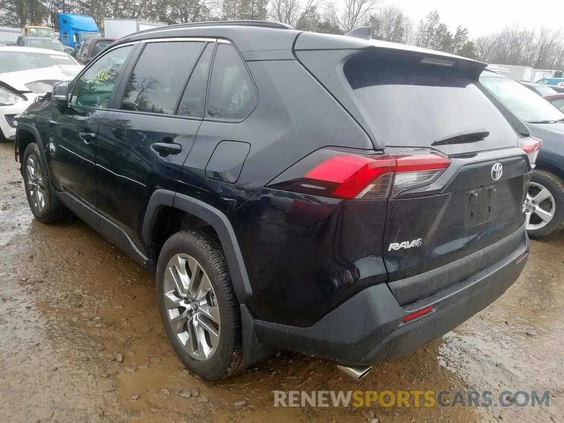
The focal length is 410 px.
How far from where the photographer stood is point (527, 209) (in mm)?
4801

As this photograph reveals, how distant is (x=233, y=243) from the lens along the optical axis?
189cm

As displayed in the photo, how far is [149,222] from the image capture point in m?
2.44

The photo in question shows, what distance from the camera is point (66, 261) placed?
11.6ft

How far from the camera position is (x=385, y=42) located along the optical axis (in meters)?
2.00

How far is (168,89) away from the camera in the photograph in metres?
2.52

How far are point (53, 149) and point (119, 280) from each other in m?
1.31

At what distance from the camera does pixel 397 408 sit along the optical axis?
2203mm

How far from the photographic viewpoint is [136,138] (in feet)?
8.22

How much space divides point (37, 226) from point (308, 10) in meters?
33.2

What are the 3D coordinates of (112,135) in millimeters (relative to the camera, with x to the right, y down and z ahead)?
(-1130, -506, 2740)

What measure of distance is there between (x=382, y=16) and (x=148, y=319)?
52.7 metres

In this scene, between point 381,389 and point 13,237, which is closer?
point 381,389

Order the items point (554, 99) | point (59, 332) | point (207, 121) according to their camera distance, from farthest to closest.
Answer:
point (554, 99)
point (59, 332)
point (207, 121)

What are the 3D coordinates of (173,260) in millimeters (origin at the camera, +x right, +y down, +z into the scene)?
(-609, 275, 2322)

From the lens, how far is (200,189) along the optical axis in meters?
2.05

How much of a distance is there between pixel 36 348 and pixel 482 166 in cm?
263

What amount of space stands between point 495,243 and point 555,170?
3.06 meters

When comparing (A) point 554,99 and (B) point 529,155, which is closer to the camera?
(B) point 529,155

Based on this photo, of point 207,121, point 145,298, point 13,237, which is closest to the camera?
point 207,121

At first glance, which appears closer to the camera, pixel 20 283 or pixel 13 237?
pixel 20 283

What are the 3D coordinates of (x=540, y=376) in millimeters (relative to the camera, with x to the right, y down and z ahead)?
(1608, 1027, 2561)

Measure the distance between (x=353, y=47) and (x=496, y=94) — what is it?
447cm
